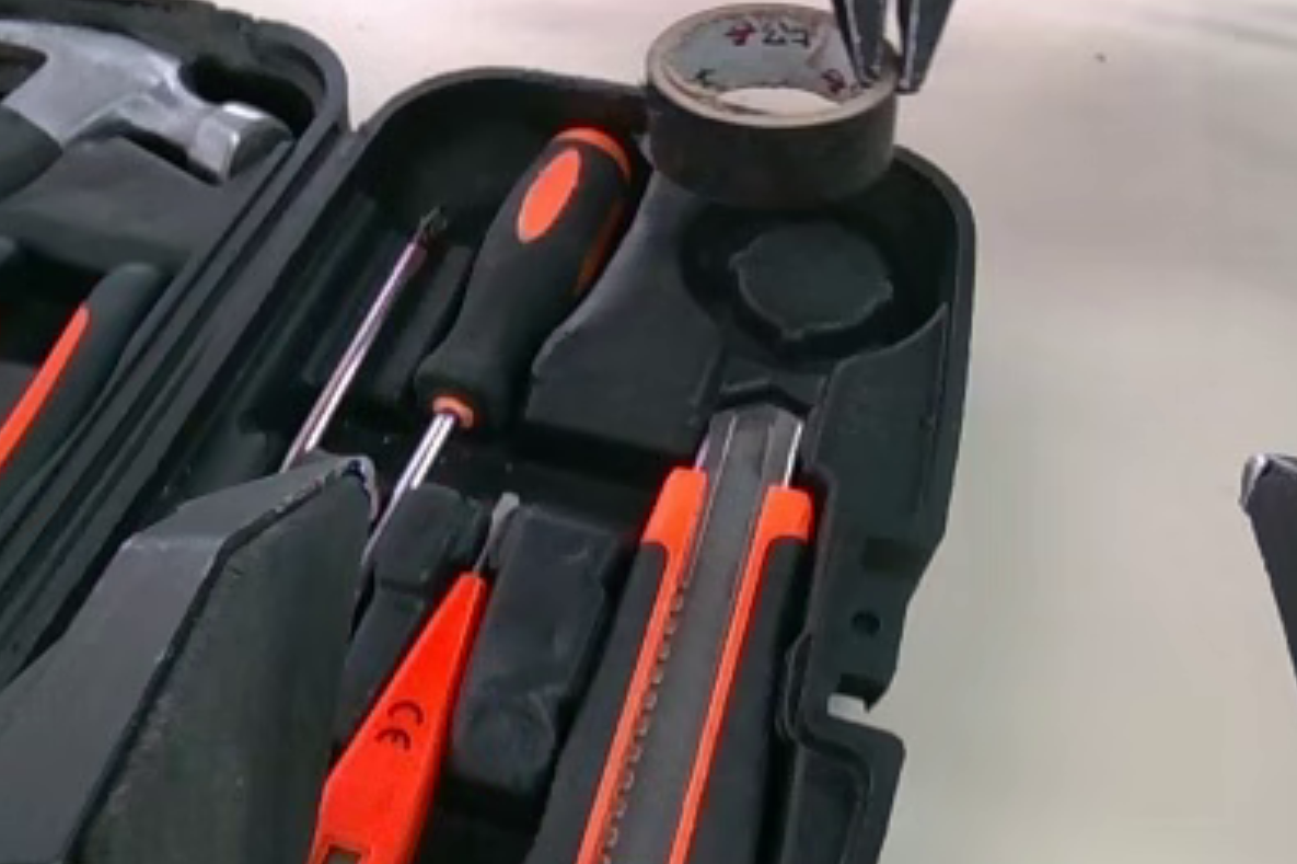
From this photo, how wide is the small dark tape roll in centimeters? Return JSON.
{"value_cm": 5.0}
